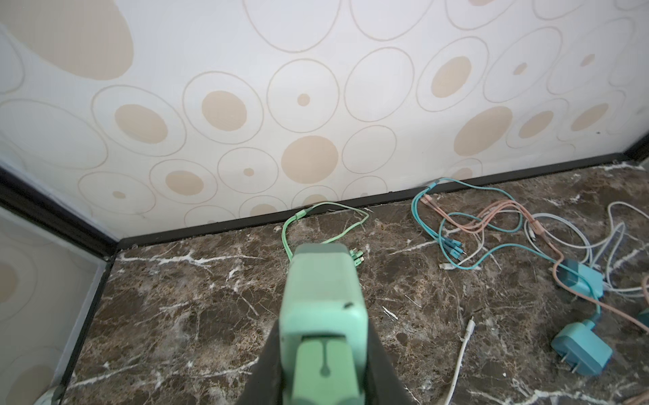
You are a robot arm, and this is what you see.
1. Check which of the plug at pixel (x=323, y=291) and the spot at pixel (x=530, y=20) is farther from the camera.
The spot at pixel (x=530, y=20)
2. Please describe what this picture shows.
The picture shows a dark brown marbled surface with pale veins, on which lie green, teal, pink and white cables and teal adapter-like blocks, in front of a white wall patterned with circles, with a pale green and dark device in the foreground.
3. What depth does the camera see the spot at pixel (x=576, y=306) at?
34.5 centimeters
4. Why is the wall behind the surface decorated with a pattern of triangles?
The pattern consists of circles and ovals, not triangles.
